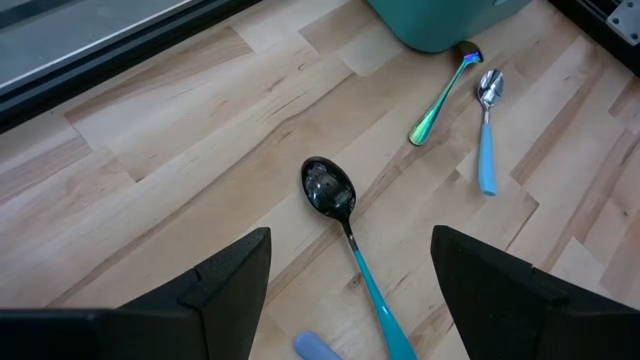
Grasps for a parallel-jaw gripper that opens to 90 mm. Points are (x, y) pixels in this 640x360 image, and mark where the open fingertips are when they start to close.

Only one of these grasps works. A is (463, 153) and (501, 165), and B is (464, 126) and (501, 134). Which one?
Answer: A

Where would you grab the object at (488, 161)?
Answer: [[467, 155], [497, 164]]

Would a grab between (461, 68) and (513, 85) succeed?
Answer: No

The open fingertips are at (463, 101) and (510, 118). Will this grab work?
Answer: No

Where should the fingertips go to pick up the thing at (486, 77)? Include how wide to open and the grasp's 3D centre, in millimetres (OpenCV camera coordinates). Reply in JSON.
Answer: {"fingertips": [[465, 80], [510, 96]], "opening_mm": 57, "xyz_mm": [187, -107, 365]}

